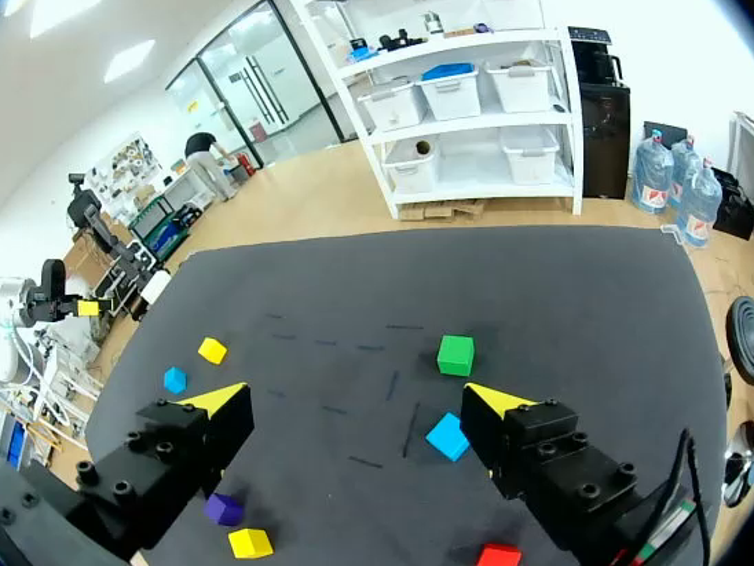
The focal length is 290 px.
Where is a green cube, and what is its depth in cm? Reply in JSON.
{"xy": [456, 354], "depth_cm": 26.1}
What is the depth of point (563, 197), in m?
1.327
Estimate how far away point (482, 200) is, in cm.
150.5
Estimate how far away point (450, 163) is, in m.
1.645
